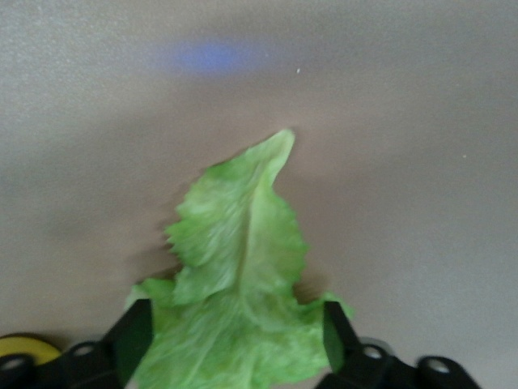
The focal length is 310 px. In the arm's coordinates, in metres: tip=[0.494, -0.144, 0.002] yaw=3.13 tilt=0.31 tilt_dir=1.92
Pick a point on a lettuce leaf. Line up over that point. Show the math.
Lettuce leaf: pixel (235, 330)
Going straight down, the gripper lands at: (240, 310)
Error right in the image ≈ -0.003 m
Error up in the image ≈ 0.001 m
Image right, in the arm's axes = (cos(yaw), sin(yaw)) = (cos(3.13), sin(3.13)) = (-1.000, 0.012)
Image up, in the arm's axes = (-sin(yaw), cos(yaw)) = (-0.012, -1.000)
Move = error right × image right + error up × image up = -0.003 × (-1.000, 0.012) + 0.001 × (-0.012, -1.000) = (0.003, -0.001) m
Goal = tip + move = (0.494, -0.144) + (0.003, -0.001) = (0.497, -0.145) m
Distance to move = √(0.003² + (-0.001)²) = 0.003 m
Lined up already (within 0.02 m)? 0.003 < 0.02, so yes
